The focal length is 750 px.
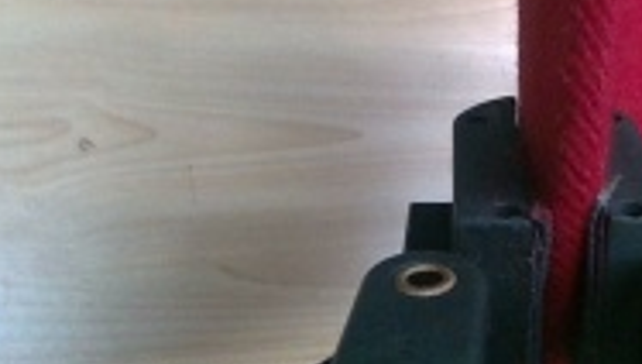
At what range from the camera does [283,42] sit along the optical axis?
0.974 ft

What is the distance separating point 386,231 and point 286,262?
0.124 ft

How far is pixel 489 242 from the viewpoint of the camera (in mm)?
81

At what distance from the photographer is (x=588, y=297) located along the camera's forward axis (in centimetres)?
8.2

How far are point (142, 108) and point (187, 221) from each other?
0.147 feet

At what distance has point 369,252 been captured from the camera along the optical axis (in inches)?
10.13

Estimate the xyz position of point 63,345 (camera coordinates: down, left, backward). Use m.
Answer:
(0.043, 0.067, -0.218)

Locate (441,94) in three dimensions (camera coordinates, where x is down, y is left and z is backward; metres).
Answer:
(-0.036, -0.050, -0.306)

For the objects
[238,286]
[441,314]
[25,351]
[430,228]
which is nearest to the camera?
[441,314]

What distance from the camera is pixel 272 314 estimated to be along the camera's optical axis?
0.237 meters

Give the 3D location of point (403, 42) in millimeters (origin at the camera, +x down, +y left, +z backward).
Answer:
(-59, -36, -316)

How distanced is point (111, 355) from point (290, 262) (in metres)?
0.058

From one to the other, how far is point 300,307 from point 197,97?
8.4cm

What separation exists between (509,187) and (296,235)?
0.170 metres

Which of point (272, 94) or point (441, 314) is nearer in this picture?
point (441, 314)

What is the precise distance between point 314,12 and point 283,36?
0.021m

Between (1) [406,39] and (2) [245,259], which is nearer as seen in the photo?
(2) [245,259]

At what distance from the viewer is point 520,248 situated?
3.15 inches

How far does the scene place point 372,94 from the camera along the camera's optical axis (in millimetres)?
295

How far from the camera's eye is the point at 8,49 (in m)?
0.263

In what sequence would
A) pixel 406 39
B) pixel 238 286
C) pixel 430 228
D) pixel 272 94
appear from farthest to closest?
pixel 406 39 → pixel 272 94 → pixel 238 286 → pixel 430 228

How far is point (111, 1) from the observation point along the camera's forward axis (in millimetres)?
285

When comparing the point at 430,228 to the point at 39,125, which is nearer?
the point at 430,228
